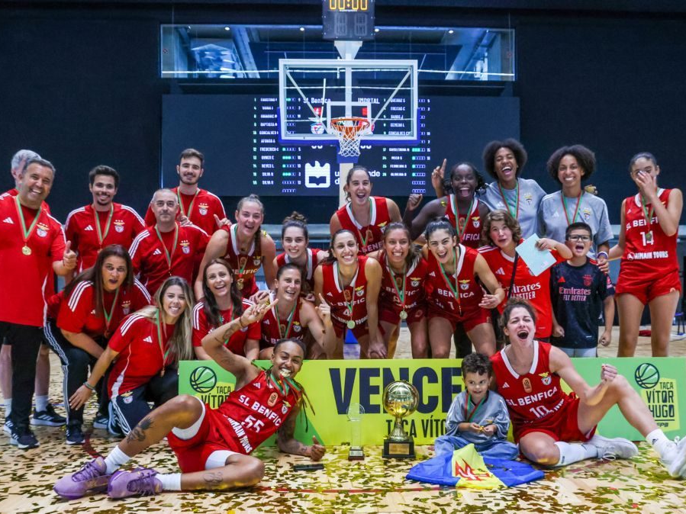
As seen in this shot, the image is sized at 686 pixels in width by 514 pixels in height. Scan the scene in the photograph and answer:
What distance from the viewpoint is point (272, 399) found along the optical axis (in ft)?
10.1

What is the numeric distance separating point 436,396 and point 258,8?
329 inches

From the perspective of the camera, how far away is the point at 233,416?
9.76 ft

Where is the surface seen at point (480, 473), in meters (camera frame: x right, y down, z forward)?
(0.67, 1.06, 2.88)

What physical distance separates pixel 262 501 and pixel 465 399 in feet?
4.16

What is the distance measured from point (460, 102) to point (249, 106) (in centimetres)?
343

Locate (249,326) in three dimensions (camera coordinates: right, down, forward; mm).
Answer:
(-587, 432, 3639)

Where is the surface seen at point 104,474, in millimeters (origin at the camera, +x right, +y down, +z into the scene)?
(-1118, 1023, 2715)

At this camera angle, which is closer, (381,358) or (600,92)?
(381,358)

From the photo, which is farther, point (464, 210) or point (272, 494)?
point (464, 210)

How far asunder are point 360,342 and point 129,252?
1.80 m

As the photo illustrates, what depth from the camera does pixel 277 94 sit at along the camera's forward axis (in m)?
9.53

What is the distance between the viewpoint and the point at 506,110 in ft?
31.5

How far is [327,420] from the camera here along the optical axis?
11.4 feet

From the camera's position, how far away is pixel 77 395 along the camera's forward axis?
3.38m

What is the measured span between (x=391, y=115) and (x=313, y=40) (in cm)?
221

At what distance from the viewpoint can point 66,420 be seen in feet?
13.2

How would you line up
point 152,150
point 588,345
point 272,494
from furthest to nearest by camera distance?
1. point 152,150
2. point 588,345
3. point 272,494

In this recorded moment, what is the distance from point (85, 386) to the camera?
3383 mm

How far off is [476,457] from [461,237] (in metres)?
1.83

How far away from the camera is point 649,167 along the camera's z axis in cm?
397

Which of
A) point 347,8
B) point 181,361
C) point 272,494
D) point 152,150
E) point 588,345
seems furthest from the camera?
point 152,150

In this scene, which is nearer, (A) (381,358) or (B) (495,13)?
(A) (381,358)
